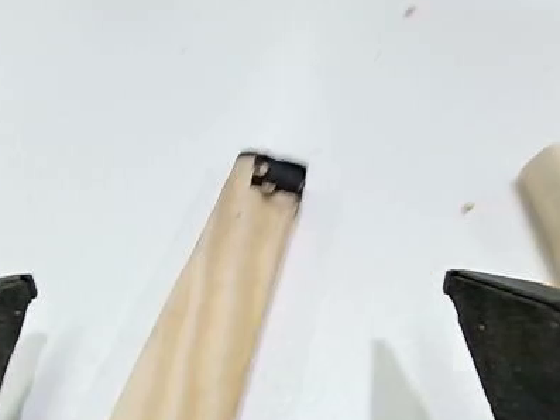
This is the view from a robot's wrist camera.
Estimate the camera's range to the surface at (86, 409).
I'd estimate 10.1 cm.

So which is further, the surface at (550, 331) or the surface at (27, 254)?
The surface at (27, 254), it's more distant.

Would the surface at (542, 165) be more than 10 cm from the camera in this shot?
Yes.

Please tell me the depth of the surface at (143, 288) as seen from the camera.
Maybe 12.7 cm.

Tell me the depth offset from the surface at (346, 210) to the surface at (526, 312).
Close to -8.4 cm.

